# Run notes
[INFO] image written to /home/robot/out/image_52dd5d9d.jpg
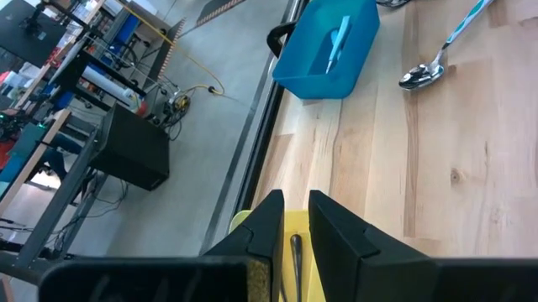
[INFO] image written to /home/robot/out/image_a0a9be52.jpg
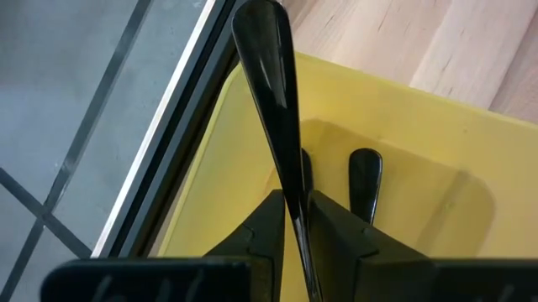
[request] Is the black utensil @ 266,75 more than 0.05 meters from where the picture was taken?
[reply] yes
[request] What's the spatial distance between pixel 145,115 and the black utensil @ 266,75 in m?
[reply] 1.264
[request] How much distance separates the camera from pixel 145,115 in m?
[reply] 1.212
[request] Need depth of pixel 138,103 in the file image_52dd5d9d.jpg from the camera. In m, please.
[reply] 3.106
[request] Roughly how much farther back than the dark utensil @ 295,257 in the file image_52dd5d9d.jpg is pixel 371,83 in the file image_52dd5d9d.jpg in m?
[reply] 0.063
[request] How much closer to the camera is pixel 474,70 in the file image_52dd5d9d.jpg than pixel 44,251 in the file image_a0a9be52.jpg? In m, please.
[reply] 1.013
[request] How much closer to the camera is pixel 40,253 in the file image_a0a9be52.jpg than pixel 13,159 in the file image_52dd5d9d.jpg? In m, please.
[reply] 0.704
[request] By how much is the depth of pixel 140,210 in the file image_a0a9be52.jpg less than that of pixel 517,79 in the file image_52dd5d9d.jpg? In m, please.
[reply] 0.124
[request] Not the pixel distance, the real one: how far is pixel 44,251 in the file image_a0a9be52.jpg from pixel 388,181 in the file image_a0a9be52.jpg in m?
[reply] 1.743
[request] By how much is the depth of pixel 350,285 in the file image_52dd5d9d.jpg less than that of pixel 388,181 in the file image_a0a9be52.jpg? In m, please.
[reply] 0.074
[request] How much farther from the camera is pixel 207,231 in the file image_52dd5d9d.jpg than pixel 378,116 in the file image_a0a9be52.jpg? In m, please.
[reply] 1.592
